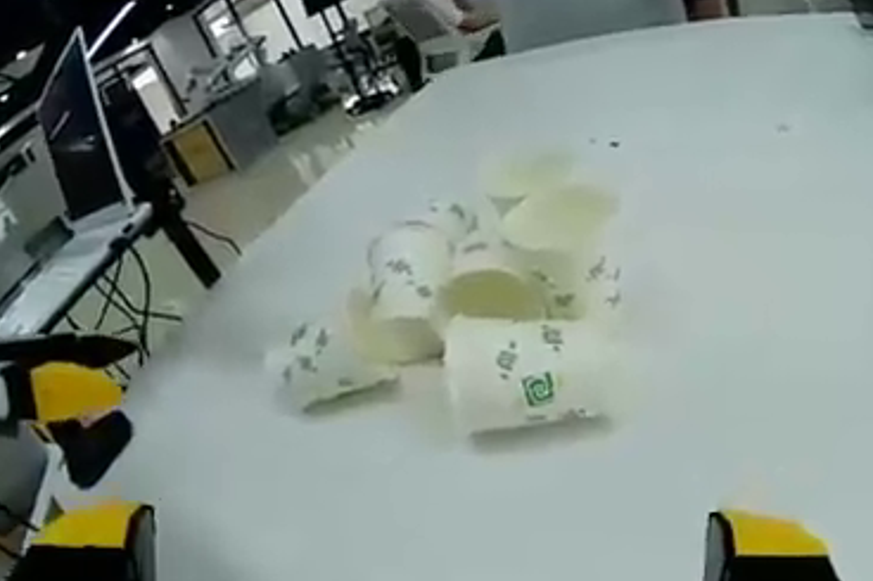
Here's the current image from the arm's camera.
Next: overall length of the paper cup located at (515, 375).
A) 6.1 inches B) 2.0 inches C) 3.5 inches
C
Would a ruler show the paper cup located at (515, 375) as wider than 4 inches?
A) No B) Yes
A
